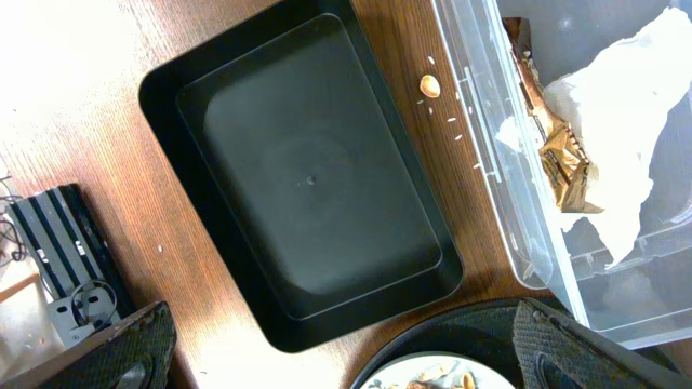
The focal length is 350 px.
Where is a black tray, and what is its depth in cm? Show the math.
Pixel: (270, 109)
Edge pixels: (233, 27), (363, 325)
Size in pixels = √((363 − 233)² + (325 − 27)²) = 325 px
True size ≈ 27.6 cm
Distance from the camera = focal length × true size ÷ size in pixels = 350 × 27.6 ÷ 325 = 29.7 cm
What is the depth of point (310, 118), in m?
0.313
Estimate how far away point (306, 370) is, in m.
0.366
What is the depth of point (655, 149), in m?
0.300
